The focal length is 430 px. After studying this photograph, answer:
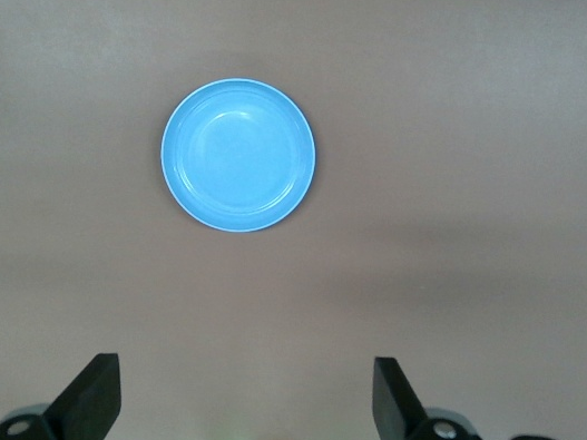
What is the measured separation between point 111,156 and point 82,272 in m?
0.171

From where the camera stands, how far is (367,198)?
599 mm

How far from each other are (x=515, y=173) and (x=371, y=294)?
26.1 cm

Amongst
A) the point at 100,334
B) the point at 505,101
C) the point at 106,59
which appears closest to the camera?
the point at 106,59

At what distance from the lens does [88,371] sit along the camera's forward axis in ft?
0.434

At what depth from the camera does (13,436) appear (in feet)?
0.330

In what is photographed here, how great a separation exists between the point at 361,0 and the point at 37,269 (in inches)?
22.46

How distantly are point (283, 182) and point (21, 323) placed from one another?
0.431 meters

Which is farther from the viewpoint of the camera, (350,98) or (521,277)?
(521,277)

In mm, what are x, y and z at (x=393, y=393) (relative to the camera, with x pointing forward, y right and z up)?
(124, 28, -49)

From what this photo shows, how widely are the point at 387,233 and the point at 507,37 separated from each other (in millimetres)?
300

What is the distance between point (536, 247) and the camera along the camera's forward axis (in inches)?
24.67

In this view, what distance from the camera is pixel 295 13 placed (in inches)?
21.25

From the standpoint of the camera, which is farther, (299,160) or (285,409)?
(285,409)

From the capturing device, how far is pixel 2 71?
53.6 cm

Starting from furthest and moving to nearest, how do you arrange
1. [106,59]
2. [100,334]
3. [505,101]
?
[100,334] → [505,101] → [106,59]

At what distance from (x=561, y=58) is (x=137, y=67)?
0.557m

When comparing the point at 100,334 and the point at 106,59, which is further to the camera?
the point at 100,334

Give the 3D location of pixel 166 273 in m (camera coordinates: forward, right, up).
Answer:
(0.606, -0.180, -0.075)

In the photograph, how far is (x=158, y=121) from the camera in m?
0.561

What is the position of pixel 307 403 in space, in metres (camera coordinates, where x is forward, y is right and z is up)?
(0.658, 0.021, -0.277)

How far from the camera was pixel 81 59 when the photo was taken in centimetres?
53.8

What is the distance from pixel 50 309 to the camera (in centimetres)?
60.9
